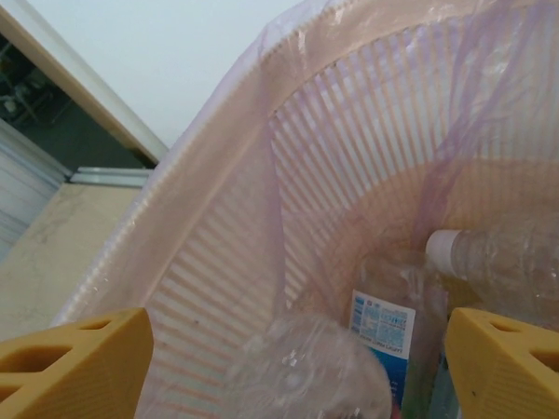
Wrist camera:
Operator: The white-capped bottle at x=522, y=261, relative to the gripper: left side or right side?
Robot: Pretty sure it's right.
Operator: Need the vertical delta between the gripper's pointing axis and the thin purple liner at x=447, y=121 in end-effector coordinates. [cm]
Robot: I'd say 2.2 centimetres up.
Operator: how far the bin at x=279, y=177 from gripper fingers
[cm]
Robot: Something like 8.2 centimetres.
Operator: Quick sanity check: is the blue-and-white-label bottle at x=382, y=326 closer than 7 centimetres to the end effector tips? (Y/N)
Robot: N
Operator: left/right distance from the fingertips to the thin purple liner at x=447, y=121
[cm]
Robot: About 7.4 centimetres to the right, I think.
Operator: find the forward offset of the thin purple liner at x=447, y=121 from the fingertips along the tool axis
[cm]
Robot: 11.2 centimetres more.
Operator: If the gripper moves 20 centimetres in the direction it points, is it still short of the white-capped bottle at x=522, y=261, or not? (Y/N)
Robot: N
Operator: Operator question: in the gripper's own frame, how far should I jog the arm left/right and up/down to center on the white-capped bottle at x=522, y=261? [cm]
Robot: It's 12.0 centimetres to the right and 4.8 centimetres down.
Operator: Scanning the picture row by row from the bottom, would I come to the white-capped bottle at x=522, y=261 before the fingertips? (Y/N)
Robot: N.
